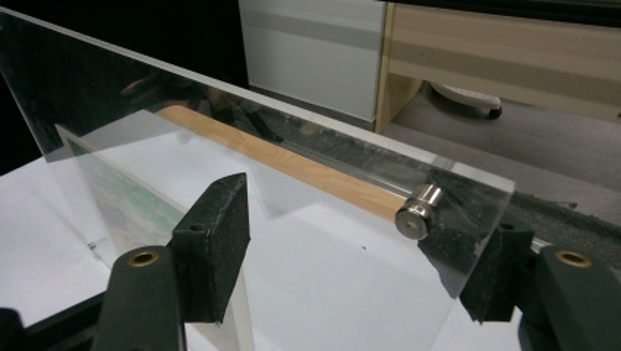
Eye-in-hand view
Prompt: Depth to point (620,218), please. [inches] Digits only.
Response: 43.5

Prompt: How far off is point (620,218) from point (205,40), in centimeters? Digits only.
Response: 167.3

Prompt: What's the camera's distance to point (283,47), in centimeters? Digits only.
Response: 155.4

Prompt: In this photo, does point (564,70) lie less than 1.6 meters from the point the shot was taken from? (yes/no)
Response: Yes

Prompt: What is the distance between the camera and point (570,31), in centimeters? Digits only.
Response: 93.4

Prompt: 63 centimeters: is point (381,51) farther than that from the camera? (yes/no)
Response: Yes

